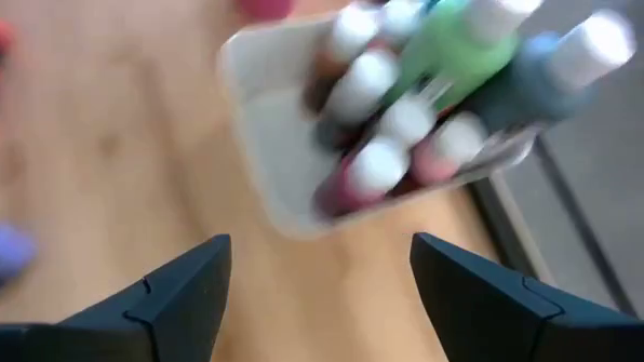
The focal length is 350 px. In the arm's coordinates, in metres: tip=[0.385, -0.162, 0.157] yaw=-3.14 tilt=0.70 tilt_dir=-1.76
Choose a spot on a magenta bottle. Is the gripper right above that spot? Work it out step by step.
Magenta bottle: pixel (369, 172)
Going straight down, the gripper lands at: (275, 287)
Offset right in the image ≈ 0.040 m
Offset up in the image ≈ 0.055 m
Image right, in the arm's axes = (cos(yaw), sin(yaw)) = (cos(-3.14), sin(-3.14)) = (-1.000, -0.002)
Image up, in the arm's axes = (-sin(yaw), cos(yaw)) = (0.002, -1.000)
Move = offset right * image right + offset up * image up = 0.040 * (-1.000, -0.002) + 0.055 * (0.002, -1.000) = (-0.040, -0.055) m
Goal = tip + move = (0.385, -0.162) + (-0.040, -0.055) = (0.345, -0.217) m
Length of the move = sqrt((-0.040)^2 + (-0.055)^2) = 0.068 m
Lined up (within 0.02 m)? 0.068 >= 0.02, so no
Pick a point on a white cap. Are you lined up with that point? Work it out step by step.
White cap: pixel (596, 47)
Going straight down, the gripper lands at: (275, 287)
Offset right in the image ≈ 0.130 m
Offset up in the image ≈ 0.098 m
Image right, in the arm's axes = (cos(yaw), sin(yaw)) = (cos(-3.14), sin(-3.14)) = (-1.000, -0.002)
Image up, in the arm's axes = (-sin(yaw), cos(yaw)) = (0.002, -1.000)
Move = offset right * image right + offset up * image up = 0.130 * (-1.000, -0.002) + 0.098 * (0.002, -1.000) = (-0.130, -0.098) m
Goal = tip + move = (0.385, -0.162) + (-0.130, -0.098) = (0.255, -0.260) m
Length of the move = sqrt((-0.130)^2 + (-0.098)^2) = 0.163 m
Lined up (within 0.02 m)? 0.163 >= 0.02, so no
